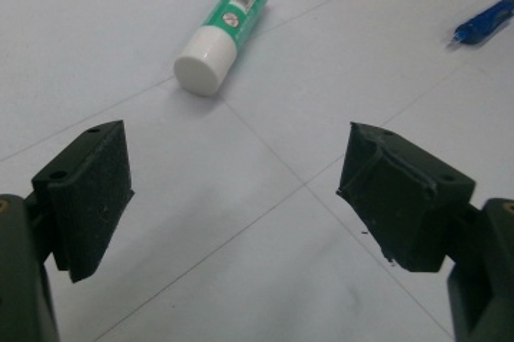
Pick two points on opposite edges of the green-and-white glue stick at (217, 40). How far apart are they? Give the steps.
True span ≈ 2.4 cm
Opposite edges: (199, 30), (239, 53)
Span in the image = sqrt((239 - 199)^2 + (53 - 30)^2) = 46 px
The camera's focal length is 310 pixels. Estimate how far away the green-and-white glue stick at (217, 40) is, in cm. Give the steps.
Depth = focal length * true span / span in the image = 310 * 2.4 / 46 = 16.2 cm
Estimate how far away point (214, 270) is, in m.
0.125
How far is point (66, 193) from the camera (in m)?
0.071
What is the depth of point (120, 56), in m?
0.181
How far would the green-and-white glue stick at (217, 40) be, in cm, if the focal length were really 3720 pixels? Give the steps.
Depth = focal length * true span / span in the image = 3720 * 2.4 / 46 = 194.1 cm
